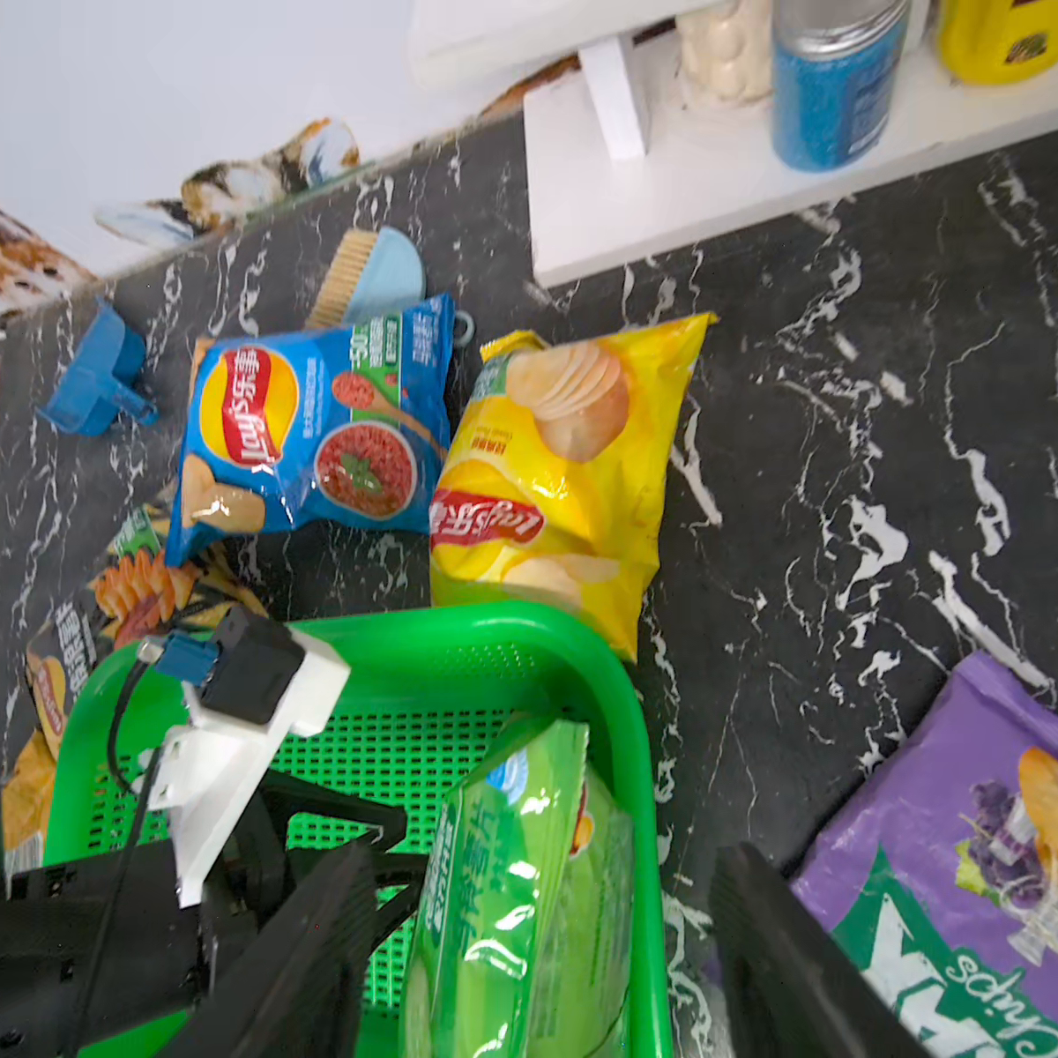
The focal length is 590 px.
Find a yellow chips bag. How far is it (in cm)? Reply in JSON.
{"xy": [547, 501], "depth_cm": 31.1}
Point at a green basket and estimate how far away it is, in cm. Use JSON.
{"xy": [448, 670], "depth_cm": 34.7}
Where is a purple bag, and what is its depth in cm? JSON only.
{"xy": [1041, 912], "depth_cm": 24.7}
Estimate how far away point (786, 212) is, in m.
0.377
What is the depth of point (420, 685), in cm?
37.6
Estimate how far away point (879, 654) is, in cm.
31.0
